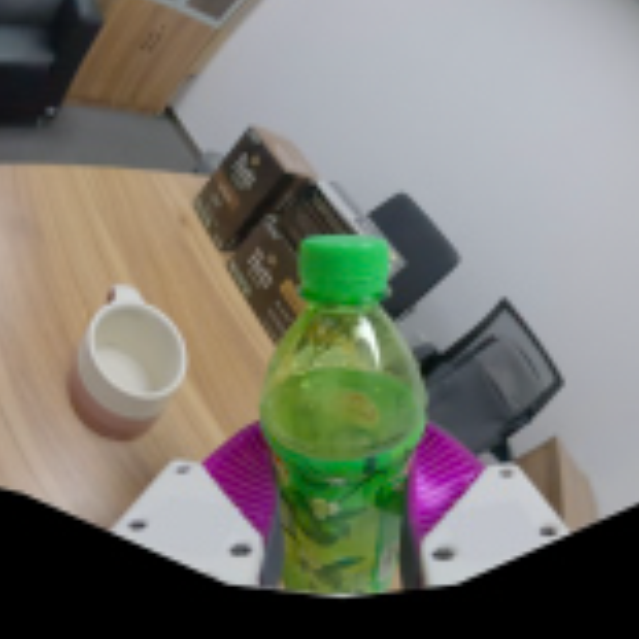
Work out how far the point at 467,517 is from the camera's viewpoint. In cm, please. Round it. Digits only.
7
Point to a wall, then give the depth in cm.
583,101, 99 cm
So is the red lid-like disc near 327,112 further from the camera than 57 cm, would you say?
Red lid-like disc not visible.
